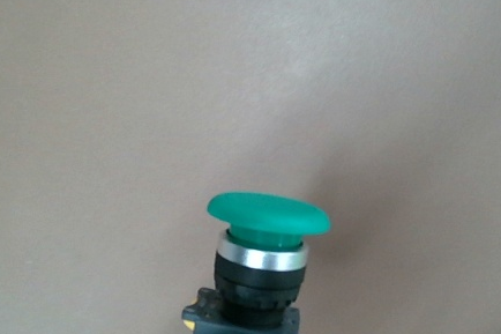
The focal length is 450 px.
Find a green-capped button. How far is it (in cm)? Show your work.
Location: (267, 222)
Endpoints: (213, 215), (327, 229)
Size in the image = √((327 - 213)² + (229 - 215)²) = 115 px
Real size ≈ 3.7 cm
Distance = focal length · real size / size in the image = 450 · 3.7 / 115 = 14.5 cm
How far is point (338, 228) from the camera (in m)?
0.319
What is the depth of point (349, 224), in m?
0.318
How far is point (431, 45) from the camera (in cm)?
28.3
